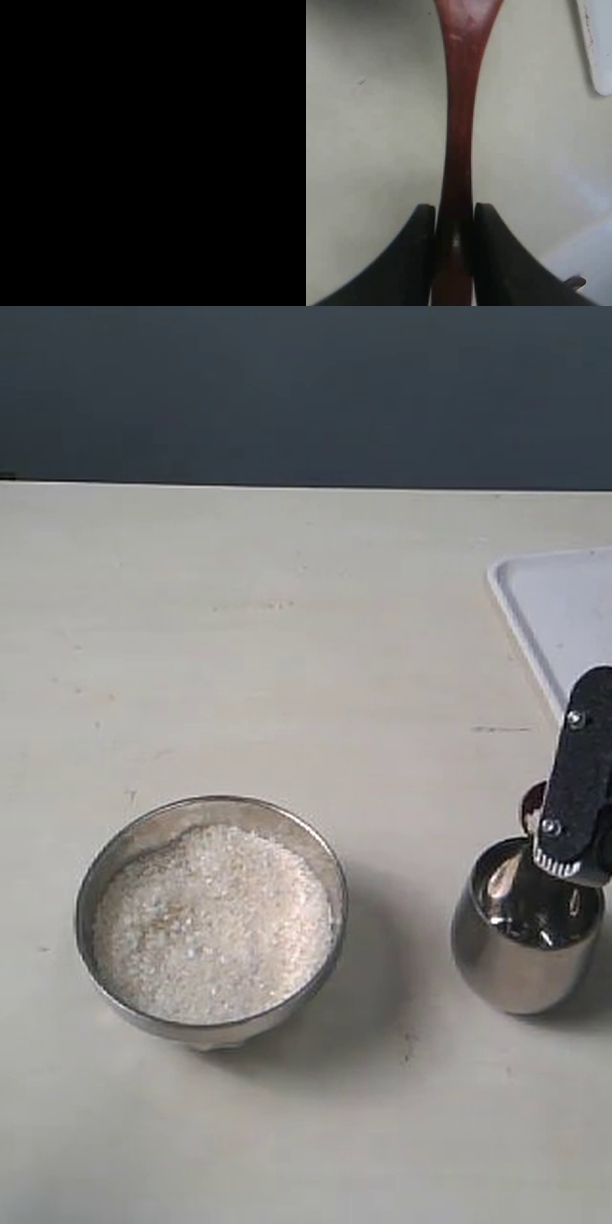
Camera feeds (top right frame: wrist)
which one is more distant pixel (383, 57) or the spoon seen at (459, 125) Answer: Pixel (383, 57)
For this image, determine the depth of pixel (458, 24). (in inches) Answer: ~3.5 in
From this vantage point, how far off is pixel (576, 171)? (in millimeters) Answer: ~409 mm
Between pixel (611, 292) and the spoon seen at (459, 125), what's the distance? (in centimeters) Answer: ~98.4 cm
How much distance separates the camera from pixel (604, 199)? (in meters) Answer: ~0.498 m
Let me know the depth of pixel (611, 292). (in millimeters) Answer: ~914 mm
